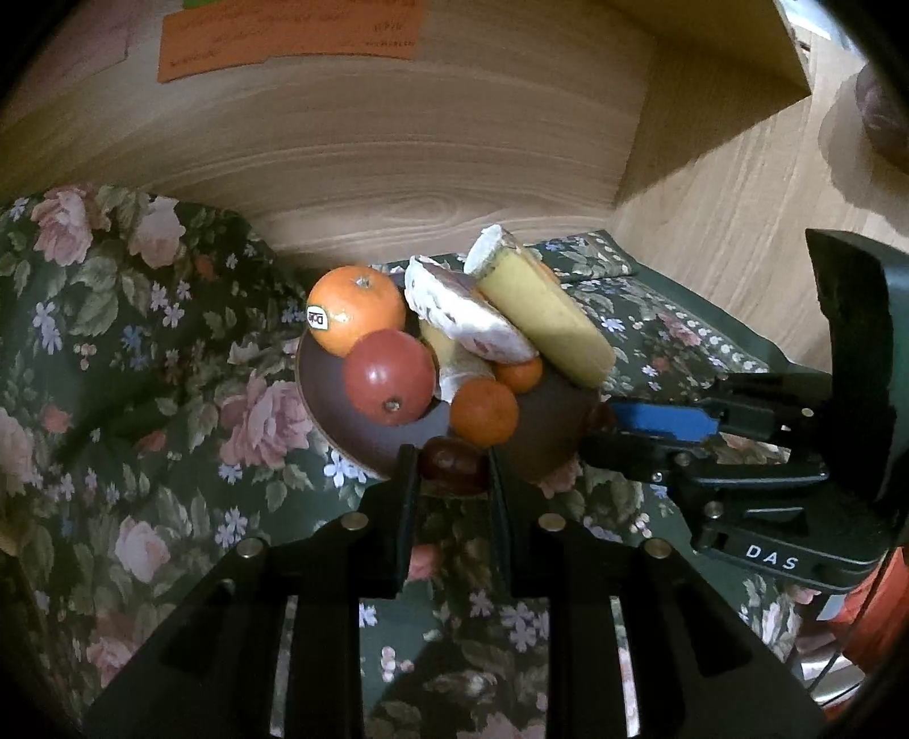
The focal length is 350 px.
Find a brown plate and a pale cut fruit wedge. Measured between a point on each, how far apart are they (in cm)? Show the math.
Brown plate: pixel (554, 409), depth ≈ 21.4 cm
Pale cut fruit wedge: pixel (512, 278), depth ≈ 17.2 cm
Offset across the image ≈ 7.9 cm
Depth offset = 21.4 - 17.2 = 4.2 cm
Total distance = √(offset across the image² + depth offset²) = √(7.9² + 4.2²) = 8.9 cm
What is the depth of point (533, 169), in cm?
33.5
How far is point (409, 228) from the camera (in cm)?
32.2
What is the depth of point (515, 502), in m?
0.087
